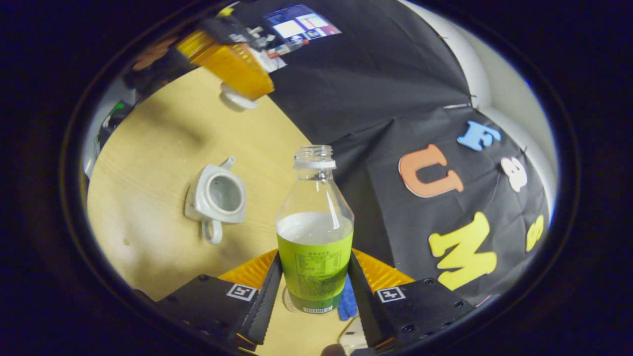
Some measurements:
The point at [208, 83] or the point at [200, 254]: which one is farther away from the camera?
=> The point at [208, 83].
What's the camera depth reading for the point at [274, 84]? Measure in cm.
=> 89.2 cm.
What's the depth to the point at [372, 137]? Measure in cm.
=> 100.1 cm.
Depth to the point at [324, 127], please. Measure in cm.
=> 103.1 cm.
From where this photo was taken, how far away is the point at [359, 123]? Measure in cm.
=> 102.5 cm.
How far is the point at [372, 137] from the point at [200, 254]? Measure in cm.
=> 109.0 cm.
